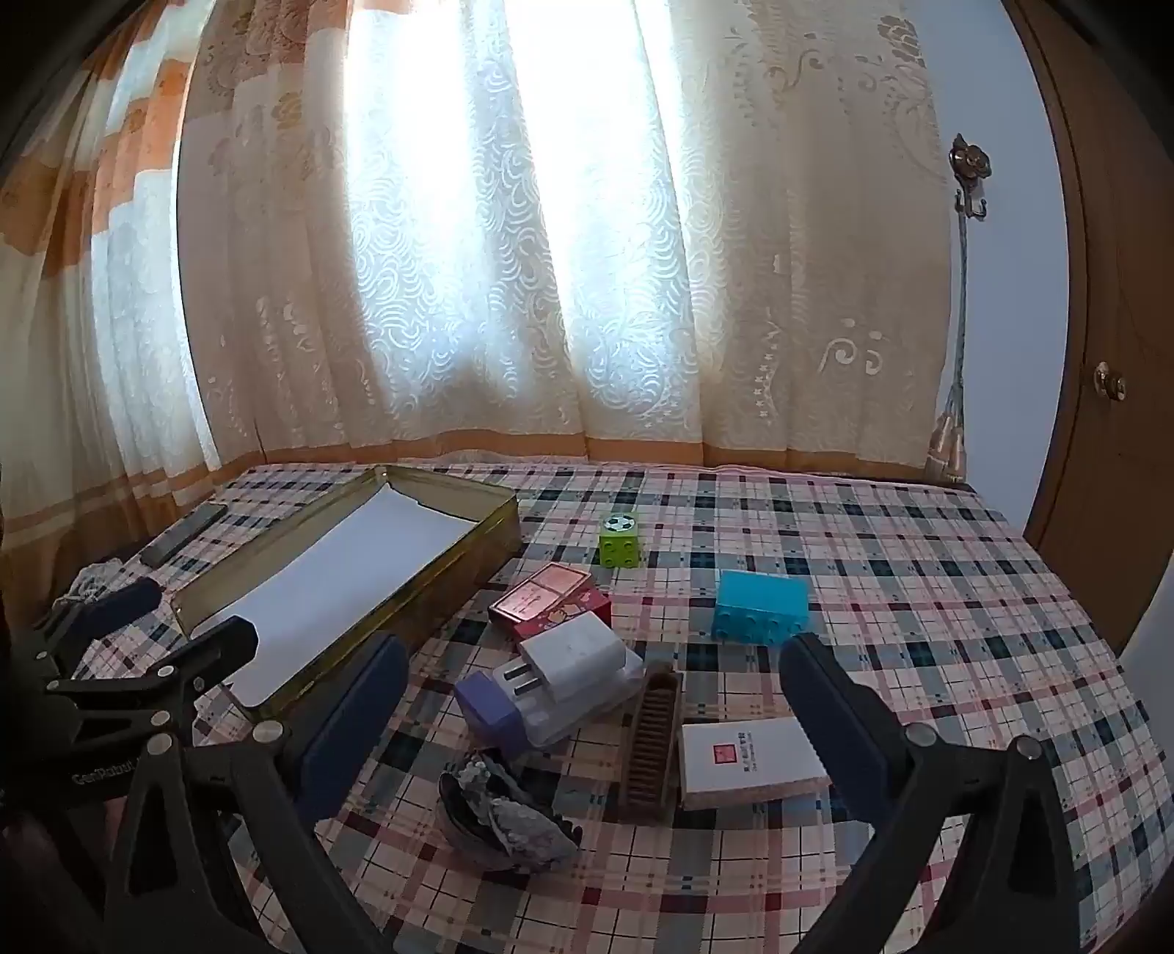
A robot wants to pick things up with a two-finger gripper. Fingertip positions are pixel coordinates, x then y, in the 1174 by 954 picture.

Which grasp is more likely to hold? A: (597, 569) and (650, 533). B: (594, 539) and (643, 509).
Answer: A

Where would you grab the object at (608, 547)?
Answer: [[589, 547], [649, 547]]

